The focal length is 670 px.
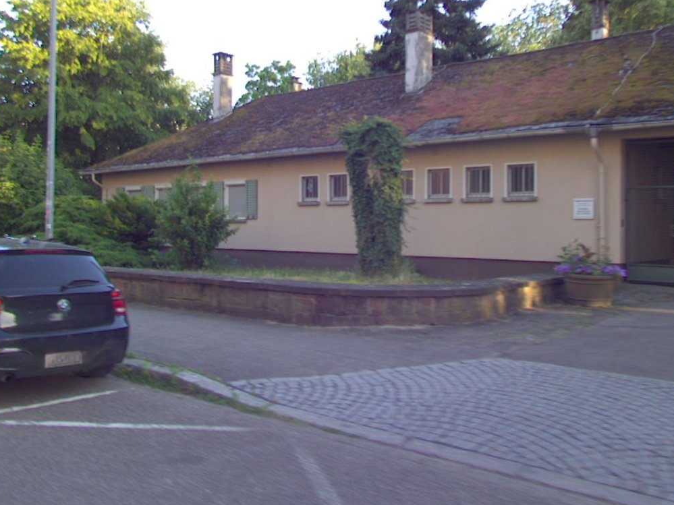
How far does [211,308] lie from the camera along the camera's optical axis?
10303 mm

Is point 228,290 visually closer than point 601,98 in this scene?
Yes

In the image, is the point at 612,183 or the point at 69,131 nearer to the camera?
the point at 612,183

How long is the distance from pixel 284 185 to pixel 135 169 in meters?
6.79

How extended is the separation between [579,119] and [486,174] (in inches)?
99.4

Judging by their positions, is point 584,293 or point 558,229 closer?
point 584,293

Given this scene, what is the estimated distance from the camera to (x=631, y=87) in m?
14.4

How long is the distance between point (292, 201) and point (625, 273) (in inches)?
432

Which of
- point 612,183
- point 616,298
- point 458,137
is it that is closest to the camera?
point 616,298

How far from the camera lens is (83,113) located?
28.2 m

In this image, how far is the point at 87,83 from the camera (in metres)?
32.6

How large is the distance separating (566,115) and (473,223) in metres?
3.18

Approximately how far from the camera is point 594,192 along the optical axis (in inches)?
556

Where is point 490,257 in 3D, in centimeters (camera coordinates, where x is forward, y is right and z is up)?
(1569, 356, -10)

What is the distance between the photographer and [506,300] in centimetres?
986

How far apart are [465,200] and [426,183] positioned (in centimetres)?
125

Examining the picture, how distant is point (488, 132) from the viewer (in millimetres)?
15077

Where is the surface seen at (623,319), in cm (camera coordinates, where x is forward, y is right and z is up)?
(948, 399, -89)

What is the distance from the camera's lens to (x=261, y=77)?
117 ft

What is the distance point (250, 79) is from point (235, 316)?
29834 mm

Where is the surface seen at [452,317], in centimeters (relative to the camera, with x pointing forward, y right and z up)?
(897, 152, -82)

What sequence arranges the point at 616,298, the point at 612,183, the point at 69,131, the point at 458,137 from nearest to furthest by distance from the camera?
1. the point at 616,298
2. the point at 612,183
3. the point at 458,137
4. the point at 69,131

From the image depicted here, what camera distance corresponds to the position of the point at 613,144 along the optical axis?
544 inches
